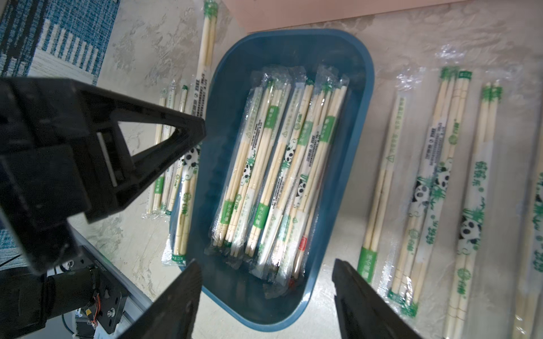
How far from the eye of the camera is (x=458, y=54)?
0.570 ft

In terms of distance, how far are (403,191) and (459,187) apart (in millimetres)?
40

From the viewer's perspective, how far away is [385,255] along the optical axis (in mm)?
176

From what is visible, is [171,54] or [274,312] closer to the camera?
[274,312]

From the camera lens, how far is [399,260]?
170mm

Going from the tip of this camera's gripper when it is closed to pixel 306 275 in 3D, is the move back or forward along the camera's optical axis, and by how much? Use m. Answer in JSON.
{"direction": "forward", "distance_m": 0.103}

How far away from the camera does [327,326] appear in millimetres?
190

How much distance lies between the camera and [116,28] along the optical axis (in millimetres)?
498

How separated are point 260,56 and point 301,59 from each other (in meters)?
0.05

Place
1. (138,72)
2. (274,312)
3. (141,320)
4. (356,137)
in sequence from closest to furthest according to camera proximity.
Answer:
(141,320)
(356,137)
(274,312)
(138,72)

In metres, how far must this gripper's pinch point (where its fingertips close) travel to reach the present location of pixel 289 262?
0.11

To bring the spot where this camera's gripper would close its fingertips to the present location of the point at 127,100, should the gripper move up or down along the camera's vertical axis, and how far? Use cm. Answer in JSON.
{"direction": "up", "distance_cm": 8.4}

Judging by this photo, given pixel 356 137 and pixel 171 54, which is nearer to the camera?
pixel 356 137

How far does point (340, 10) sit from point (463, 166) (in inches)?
7.53

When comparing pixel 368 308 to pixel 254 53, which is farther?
pixel 254 53

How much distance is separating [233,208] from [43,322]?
34.6 centimetres

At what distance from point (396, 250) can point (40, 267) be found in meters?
0.23

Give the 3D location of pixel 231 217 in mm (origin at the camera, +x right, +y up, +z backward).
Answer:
(-46, -58, -242)

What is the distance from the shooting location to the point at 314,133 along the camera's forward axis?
0.21 metres

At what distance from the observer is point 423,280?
0.16 m

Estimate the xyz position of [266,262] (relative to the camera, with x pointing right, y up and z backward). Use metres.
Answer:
(-0.001, -0.098, -0.213)

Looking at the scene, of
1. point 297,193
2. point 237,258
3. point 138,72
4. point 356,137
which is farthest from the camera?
point 138,72

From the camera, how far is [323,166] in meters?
0.20

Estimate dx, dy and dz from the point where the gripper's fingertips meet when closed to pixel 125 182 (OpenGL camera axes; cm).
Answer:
(-7.6, 4.4, -0.7)

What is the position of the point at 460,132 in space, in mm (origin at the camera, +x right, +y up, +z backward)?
(167, 28, -165)

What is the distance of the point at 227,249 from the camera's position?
0.771 ft
